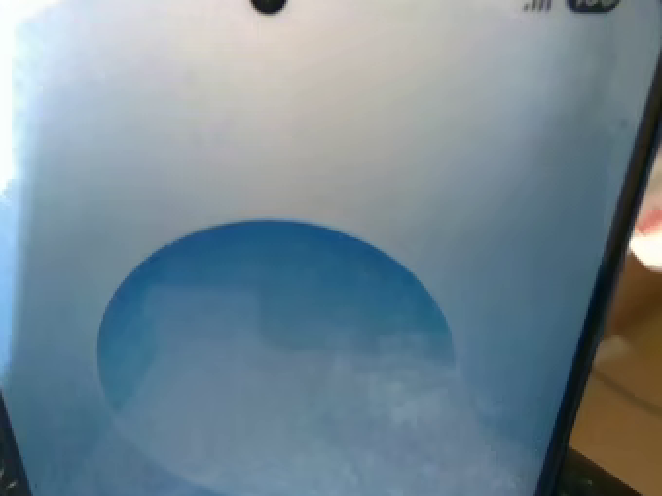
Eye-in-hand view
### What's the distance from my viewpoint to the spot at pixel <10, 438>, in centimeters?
8.1 centimeters.

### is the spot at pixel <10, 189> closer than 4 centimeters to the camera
No.

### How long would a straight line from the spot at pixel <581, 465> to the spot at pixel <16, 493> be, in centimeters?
7.8 centimeters.

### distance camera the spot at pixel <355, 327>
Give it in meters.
0.074 meters.

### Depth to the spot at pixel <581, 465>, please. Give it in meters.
0.085 meters.

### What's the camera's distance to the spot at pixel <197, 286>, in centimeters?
7.1 centimeters.

